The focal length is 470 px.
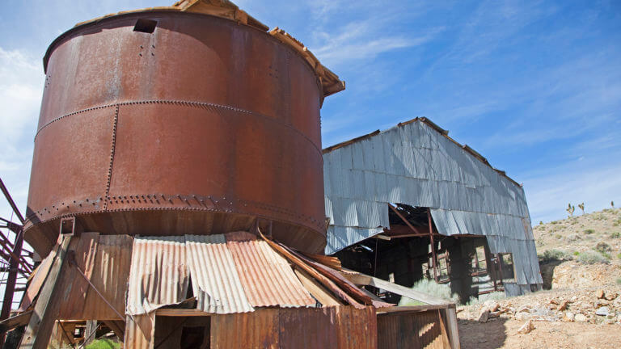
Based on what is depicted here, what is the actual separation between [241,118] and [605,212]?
48.3 meters

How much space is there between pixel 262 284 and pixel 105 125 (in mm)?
3917

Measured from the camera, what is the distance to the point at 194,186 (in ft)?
26.3

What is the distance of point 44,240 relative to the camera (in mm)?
8695

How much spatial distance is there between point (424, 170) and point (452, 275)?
6.43 m

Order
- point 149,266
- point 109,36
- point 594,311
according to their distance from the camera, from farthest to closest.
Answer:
1. point 594,311
2. point 109,36
3. point 149,266

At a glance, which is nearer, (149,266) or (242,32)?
(149,266)

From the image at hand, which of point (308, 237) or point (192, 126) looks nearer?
point (192, 126)

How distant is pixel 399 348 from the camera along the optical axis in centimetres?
1088

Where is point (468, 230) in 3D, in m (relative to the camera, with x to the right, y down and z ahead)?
(8.08, 2.87, 24.20)

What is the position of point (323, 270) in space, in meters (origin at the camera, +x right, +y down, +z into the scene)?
(0.23, 1.67, 8.24)

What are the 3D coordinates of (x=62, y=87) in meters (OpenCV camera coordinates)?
(-4.70, -1.65, 8.99)

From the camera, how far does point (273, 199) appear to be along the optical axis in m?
8.82

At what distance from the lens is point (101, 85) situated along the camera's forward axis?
8586 mm

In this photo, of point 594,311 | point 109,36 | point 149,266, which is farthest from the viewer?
point 594,311

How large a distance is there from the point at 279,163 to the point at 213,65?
2.22 m

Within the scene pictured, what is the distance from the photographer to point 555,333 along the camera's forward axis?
13773 millimetres

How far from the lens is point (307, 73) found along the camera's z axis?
1083 cm

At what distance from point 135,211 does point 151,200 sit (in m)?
0.30

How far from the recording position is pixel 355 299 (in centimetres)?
779

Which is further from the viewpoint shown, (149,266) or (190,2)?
(190,2)

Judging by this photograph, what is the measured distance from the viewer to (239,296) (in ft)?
23.0

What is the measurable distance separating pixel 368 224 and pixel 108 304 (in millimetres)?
15315
